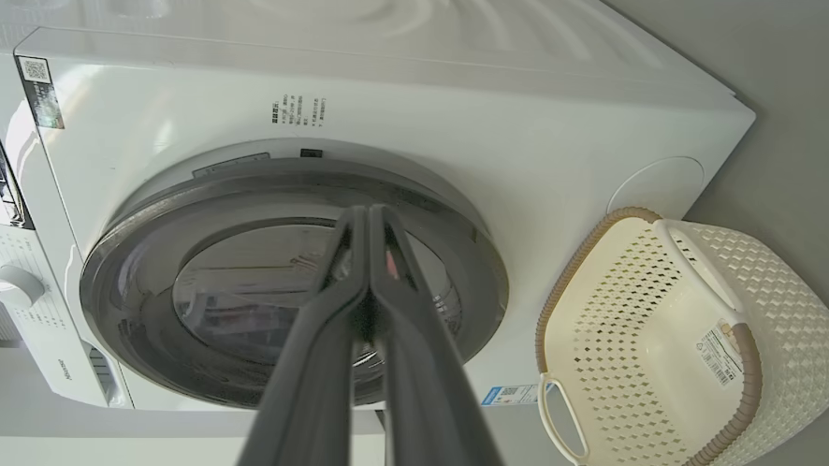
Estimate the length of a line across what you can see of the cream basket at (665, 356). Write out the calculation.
Actual span ≈ 31.6 cm
Endpoints: (560, 451), (777, 257)
Span in pixels = sqrt((777 - 560)^2 + (451 - 257)^2) = 291 px
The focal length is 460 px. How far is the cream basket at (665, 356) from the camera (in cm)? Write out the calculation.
Distance = focal length * actual span / span in pixels = 460 * 31.6 / 291 = 50.0 cm
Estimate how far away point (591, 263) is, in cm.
55.7
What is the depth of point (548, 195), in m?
0.503
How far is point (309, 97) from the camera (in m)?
0.408
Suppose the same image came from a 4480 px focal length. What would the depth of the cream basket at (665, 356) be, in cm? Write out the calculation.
Distance = focal length * actual span / span in pixels = 4480 * 31.6 / 291 = 486.5 cm
